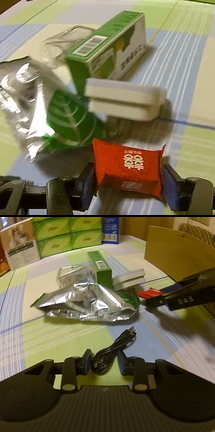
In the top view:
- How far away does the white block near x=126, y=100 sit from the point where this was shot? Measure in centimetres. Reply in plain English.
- Measured from the camera, the white block near x=126, y=100 is 16.9 centimetres away.
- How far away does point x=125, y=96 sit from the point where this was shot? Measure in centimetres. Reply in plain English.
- Measured from the camera, point x=125, y=96 is 17.0 centimetres away.
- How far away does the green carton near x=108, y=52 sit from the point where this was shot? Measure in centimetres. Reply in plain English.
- Measured from the camera, the green carton near x=108, y=52 is 21.7 centimetres away.
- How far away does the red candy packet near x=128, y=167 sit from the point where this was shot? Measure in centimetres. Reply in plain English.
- Measured from the camera, the red candy packet near x=128, y=167 is 13.1 centimetres away.
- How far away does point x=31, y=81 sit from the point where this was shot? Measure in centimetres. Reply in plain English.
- Measured from the camera, point x=31, y=81 is 21.4 centimetres away.
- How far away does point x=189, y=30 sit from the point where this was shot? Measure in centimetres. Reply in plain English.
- Measured from the camera, point x=189, y=30 is 31.6 centimetres away.
